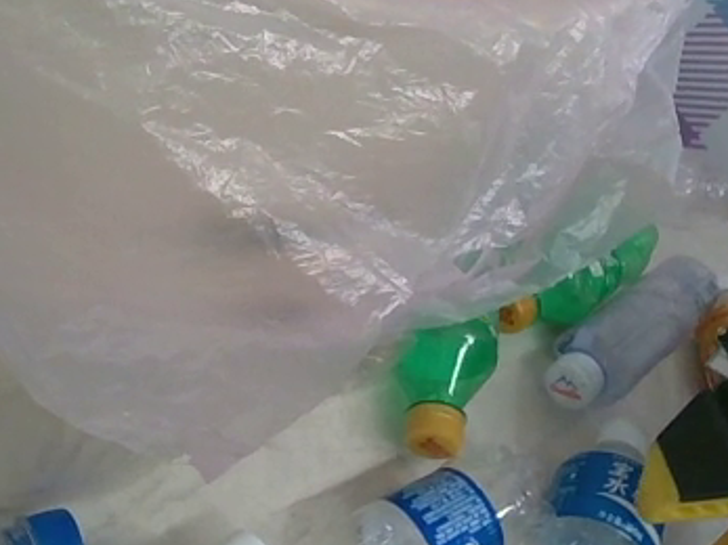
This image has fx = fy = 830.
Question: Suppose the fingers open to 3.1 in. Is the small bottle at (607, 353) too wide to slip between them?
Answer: No.

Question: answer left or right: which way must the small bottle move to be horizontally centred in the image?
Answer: Left.

